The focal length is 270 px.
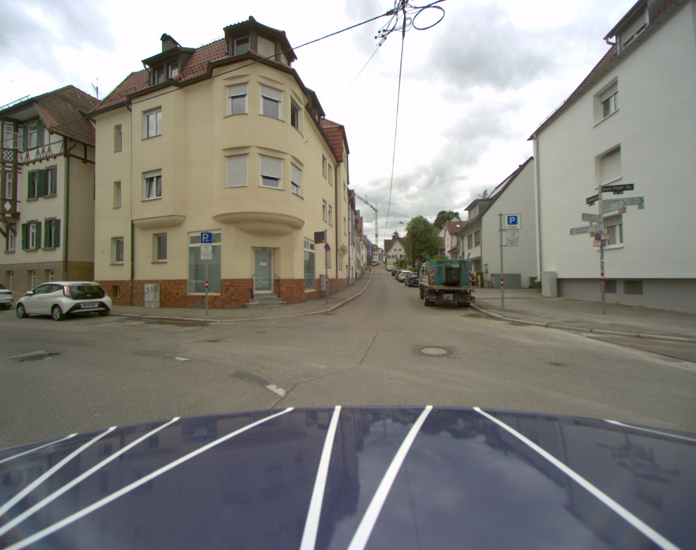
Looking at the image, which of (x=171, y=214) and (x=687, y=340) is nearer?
(x=687, y=340)

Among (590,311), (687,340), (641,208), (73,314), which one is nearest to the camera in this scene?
(687,340)

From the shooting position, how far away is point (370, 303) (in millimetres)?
16438

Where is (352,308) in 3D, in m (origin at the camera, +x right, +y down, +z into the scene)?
(0.20, 1.79, 14.47)

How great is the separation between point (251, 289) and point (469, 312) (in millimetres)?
9902

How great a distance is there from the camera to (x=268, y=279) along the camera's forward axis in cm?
1257

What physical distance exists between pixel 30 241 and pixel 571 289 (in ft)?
104

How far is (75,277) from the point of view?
1577 cm

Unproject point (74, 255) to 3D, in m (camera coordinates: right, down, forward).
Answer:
(-16.67, -1.19, 15.76)

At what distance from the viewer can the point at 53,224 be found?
15.7 m

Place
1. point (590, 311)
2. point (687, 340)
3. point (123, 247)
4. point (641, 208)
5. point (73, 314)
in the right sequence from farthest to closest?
point (123, 247) > point (590, 311) > point (641, 208) > point (73, 314) > point (687, 340)

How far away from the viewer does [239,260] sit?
37.8 ft

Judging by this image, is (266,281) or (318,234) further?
(318,234)

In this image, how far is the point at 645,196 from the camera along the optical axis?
10.0m

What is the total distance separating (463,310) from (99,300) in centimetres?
1553

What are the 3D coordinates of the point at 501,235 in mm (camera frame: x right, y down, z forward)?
(5744, -1479, 10364)

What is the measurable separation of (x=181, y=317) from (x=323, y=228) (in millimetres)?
9863

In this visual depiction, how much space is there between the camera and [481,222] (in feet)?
80.5

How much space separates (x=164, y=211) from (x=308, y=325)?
29.7 ft

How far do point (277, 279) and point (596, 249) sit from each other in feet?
47.2

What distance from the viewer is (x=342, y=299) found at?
1632 centimetres

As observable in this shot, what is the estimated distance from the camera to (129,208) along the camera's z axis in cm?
1341
